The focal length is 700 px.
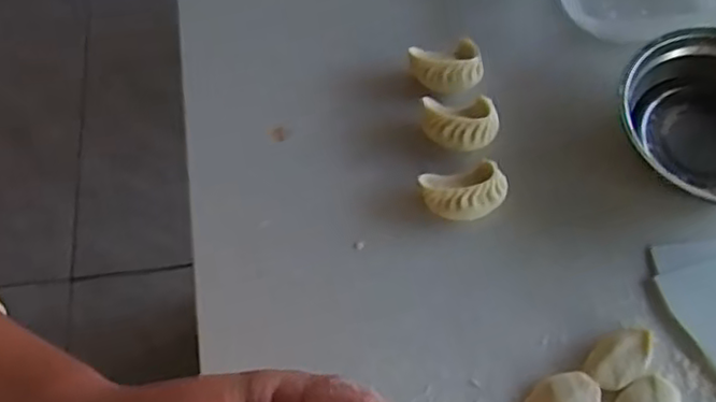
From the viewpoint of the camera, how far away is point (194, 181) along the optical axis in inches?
23.12

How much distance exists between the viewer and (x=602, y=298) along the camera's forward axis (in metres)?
0.55

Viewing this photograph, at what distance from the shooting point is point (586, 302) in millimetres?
553

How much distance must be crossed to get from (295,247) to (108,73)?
1.32 metres

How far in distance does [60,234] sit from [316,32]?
123.0 cm

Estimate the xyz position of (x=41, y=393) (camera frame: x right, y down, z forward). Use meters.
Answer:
(-0.114, 0.070, 0.254)

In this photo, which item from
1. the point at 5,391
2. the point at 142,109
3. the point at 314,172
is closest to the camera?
the point at 5,391

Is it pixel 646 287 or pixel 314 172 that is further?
pixel 314 172

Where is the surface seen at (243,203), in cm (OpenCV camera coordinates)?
(-9.6, 0.2, 58.7)

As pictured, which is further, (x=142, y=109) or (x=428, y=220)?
(x=142, y=109)

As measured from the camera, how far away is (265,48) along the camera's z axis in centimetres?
66.9

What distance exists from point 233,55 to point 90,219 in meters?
1.15

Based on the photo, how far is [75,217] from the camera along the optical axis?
66.16 inches

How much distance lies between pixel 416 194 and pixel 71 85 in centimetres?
141.4

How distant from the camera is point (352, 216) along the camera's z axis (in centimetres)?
59.6

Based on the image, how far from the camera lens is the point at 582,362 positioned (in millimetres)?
528

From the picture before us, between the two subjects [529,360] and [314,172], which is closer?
[529,360]

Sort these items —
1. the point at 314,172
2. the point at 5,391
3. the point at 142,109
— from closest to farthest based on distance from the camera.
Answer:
the point at 5,391 → the point at 314,172 → the point at 142,109

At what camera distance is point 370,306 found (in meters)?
0.56

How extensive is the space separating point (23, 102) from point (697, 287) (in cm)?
167.2

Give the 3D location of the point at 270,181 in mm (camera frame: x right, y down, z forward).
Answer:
(-75, -17, 603)

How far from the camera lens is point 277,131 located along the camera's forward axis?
24.63 inches

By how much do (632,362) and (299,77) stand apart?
1.231 ft
